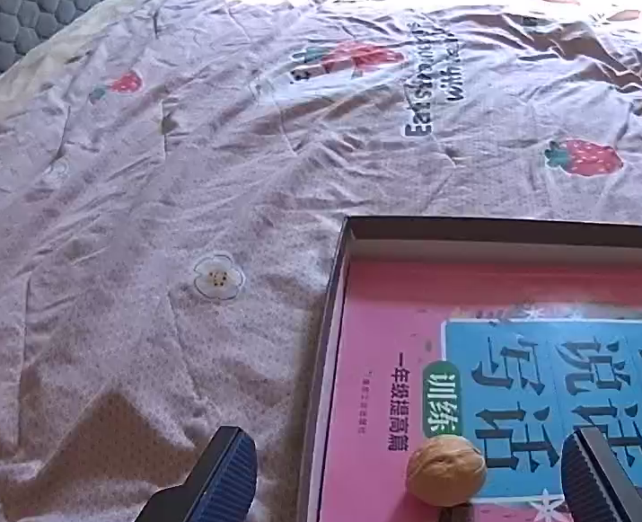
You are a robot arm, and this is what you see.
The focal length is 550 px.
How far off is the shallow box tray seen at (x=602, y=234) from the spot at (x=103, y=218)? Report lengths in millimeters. about 348 mm
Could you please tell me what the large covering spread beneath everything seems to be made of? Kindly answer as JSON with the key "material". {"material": "fabric"}
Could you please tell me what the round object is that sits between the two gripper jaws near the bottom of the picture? A walnut
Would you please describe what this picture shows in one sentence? A gripper's two dark jaws are positioned over a shallow box holding a pink and blue Chinese book and a walnut, set on a pale bedspread printed with strawberries and flowers.
